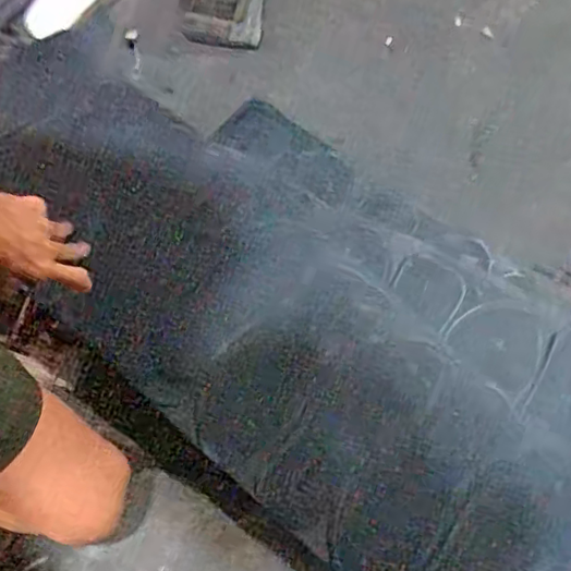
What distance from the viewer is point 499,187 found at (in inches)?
35.04

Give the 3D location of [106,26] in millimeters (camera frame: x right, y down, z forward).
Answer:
(-227, -319, 864)

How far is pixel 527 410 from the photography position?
0.76 meters

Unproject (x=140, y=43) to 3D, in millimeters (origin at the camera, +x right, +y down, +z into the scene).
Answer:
(-182, -293, 852)

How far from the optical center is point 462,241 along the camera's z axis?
0.85 m

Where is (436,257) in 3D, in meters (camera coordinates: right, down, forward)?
(0.166, -0.027, 0.813)

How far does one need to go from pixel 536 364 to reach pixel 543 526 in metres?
0.18

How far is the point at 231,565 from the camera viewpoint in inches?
26.65

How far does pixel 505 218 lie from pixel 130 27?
0.51 meters

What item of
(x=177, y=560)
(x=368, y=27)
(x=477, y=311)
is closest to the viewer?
(x=177, y=560)

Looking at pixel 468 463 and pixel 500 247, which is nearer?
pixel 468 463

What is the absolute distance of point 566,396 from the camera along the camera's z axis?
2.569 feet

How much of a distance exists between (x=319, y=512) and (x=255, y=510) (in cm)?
6.8

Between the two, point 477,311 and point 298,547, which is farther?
point 477,311

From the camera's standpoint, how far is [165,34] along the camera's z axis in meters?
0.85

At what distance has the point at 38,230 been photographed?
62.4cm

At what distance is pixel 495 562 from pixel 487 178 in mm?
454

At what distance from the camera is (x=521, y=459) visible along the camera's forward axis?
739 mm

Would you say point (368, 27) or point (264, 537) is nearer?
point (264, 537)

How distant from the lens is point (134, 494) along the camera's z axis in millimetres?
684

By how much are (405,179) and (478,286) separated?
0.15 metres

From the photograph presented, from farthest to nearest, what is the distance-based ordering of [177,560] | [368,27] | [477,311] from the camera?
[368,27], [477,311], [177,560]

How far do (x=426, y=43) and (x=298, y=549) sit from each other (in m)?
0.61
